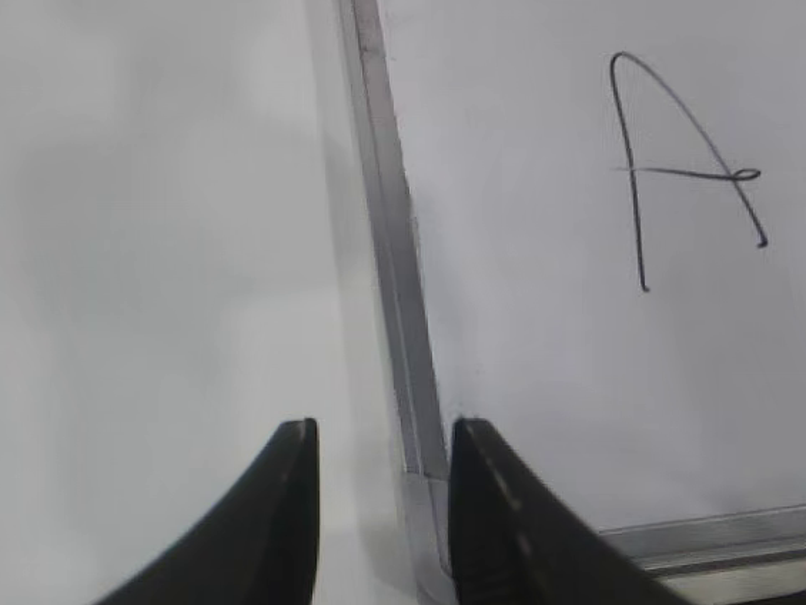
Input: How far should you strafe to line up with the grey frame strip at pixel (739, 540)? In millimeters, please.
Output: 140 mm right
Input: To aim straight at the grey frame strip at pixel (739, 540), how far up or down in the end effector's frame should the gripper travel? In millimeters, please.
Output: 115 mm down
